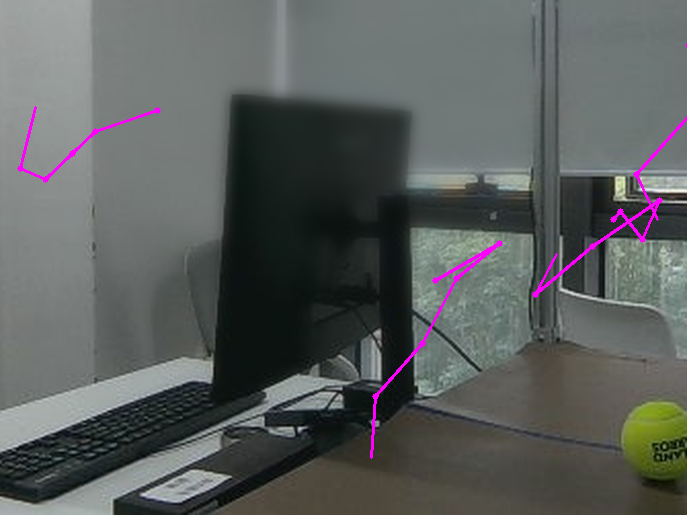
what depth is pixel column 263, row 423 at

1.24 m

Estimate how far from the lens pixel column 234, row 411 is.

1.30 m

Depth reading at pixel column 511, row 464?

0.88 m

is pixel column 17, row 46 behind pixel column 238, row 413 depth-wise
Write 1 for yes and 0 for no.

1

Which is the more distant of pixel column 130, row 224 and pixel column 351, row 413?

pixel column 130, row 224

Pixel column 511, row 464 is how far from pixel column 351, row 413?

0.29 m

